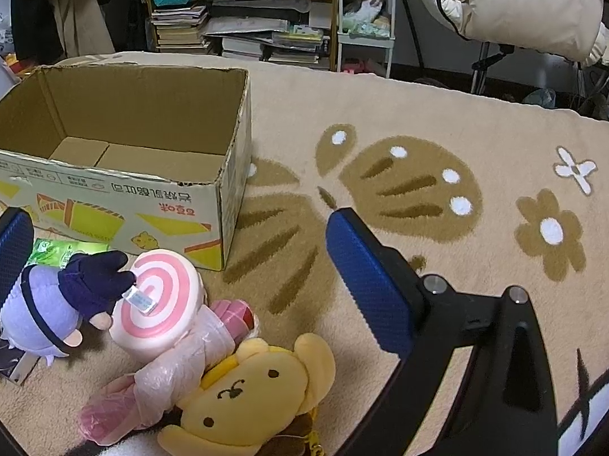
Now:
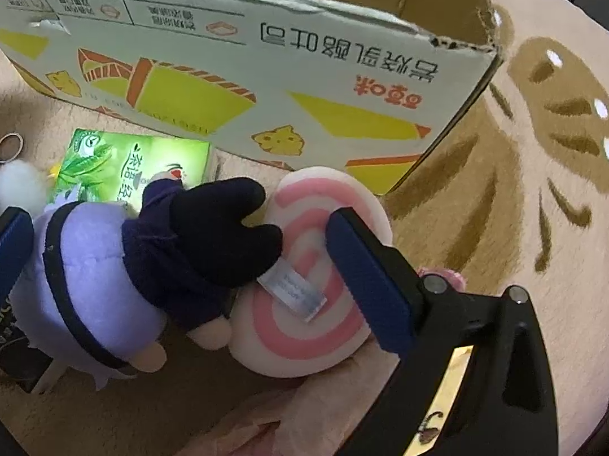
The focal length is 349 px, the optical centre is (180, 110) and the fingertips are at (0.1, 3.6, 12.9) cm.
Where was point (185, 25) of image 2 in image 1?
[83, 184]
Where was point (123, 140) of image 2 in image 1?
[62, 243]
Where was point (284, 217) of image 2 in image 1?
[138, 270]
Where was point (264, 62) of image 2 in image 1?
[119, 200]
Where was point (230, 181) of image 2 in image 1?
[107, 255]
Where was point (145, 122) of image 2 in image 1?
[76, 236]
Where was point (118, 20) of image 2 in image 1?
[55, 181]
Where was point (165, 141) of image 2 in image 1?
[85, 243]
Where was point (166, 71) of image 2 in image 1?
[81, 206]
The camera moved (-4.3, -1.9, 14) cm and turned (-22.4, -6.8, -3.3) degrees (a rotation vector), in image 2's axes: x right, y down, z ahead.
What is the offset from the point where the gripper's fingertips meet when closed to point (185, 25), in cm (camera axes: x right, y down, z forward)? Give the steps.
Match in image 1: (83, 184)
Lens distortion: too large to triangulate
Estimated depth ≈ 11.4 cm
Right of the camera = (x - centre x) × depth / focal length = (185 - 180) × 11.4 / 349 = 0.2 cm
Down from the camera = (y - centre y) × depth / focal length = (25 - 110) × 11.4 / 349 = -2.8 cm
Offset = (right, down, depth) - fingertips = (0.2, -2.8, 11.4) - (0.1, 3.6, 12.9) = (0.1, -6.4, -1.5) cm
Would the fingertips close on that exact spot? no
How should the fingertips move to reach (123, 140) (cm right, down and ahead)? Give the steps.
Match in image 1: (62, 243)
Lens distortion: too large to triangulate
Estimated depth ≈ 16.9 cm
Right of the camera = (x - centre x) × depth / focal length = (123 - 180) × 16.9 / 349 = -2.8 cm
Down from the camera = (y - centre y) × depth / focal length = (140 - 110) × 16.9 / 349 = 1.5 cm
Offset = (right, down, depth) - fingertips = (-2.8, 1.5, 16.9) - (0.1, 3.6, 12.9) = (-2.9, -2.1, 4.0) cm
Would the fingertips close on that exact spot? no
